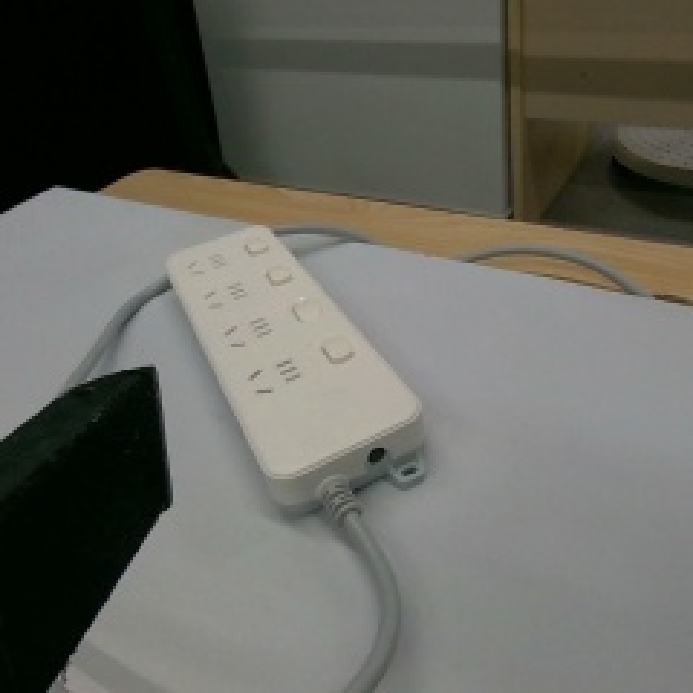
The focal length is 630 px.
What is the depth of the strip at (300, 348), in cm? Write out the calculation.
True size ≈ 6.7 cm
Endpoints: (223, 387), (350, 324)
Size in pixels = √((350 - 223)² + (387 - 324)²) = 142 px
Distance = focal length · true size / size in pixels = 630 · 6.7 / 142 = 29.7 cm
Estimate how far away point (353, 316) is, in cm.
36.9
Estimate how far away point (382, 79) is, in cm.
150.5
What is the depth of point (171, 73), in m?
1.314
